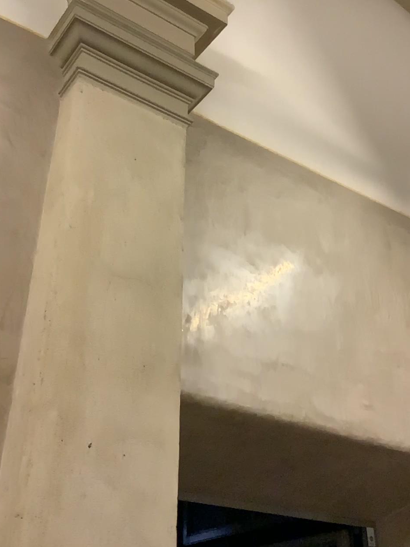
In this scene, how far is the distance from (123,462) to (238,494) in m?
1.27

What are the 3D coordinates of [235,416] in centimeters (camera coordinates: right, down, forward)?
(12, 57, 287)

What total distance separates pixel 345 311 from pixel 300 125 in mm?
1157

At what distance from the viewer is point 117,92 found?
2920mm

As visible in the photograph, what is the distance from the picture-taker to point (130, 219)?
2.68 m

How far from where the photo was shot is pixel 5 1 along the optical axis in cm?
301

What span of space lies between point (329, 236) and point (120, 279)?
1.55m

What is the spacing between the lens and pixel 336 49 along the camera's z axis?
4.67 m

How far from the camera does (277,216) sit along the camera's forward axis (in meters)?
3.53

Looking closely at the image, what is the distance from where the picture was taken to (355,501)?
3659mm

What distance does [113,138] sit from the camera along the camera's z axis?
9.14 feet

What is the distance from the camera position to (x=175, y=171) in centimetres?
297

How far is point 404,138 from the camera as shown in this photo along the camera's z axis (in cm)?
470

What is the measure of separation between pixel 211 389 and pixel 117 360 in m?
0.57

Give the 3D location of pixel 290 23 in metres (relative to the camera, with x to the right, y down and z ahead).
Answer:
(0.56, -1.64, 4.46)

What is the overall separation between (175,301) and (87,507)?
2.73 ft

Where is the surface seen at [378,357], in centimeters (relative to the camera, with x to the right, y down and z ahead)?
(87, 42, 354)

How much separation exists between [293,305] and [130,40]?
1.43 m
